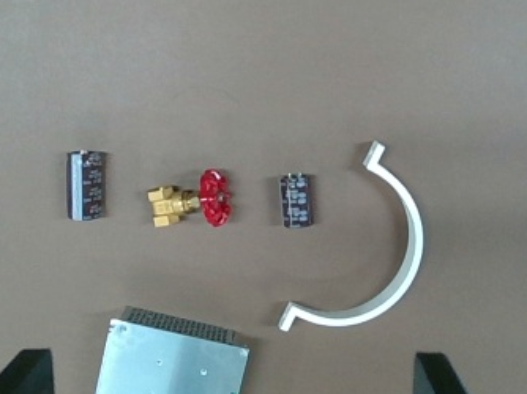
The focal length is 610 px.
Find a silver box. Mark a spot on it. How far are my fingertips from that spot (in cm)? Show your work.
Where the fingertips would meet: pixel (233, 385), depth ≈ 16.4 cm
Silver box: pixel (169, 377), depth ≈ 56.3 cm
Ahead = object depth − fingertip depth = 56.3 − 16.4 = 39.9 cm
Right of the fingertips ≈ -8.4 cm
Down from the fingertips ≈ 14.3 cm
Total distance = √(ahead² + right² + down²) = √(39.9² + (-8.4)² + 14.3²) = 43.2 cm
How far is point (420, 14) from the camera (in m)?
0.57
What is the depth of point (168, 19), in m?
0.57
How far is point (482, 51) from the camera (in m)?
0.58
